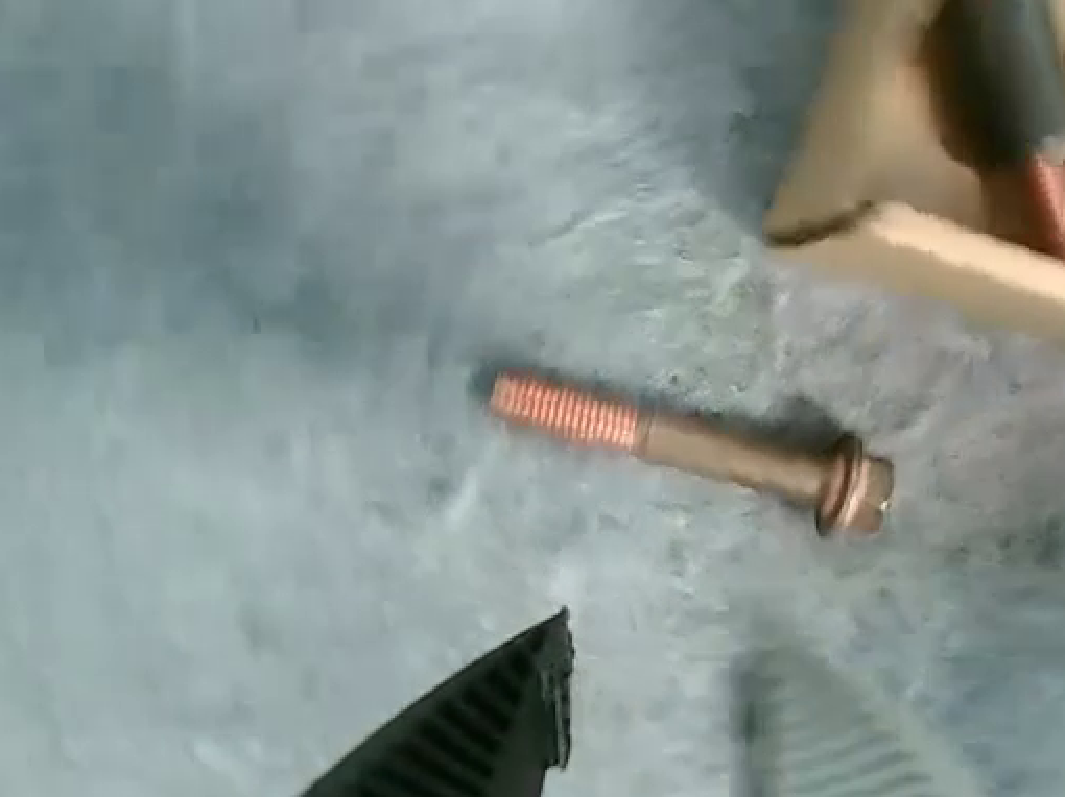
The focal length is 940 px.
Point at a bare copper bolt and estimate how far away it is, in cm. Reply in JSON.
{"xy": [844, 485], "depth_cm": 18.0}
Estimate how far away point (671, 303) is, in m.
0.179
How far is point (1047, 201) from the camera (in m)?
0.175
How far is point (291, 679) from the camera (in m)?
0.190
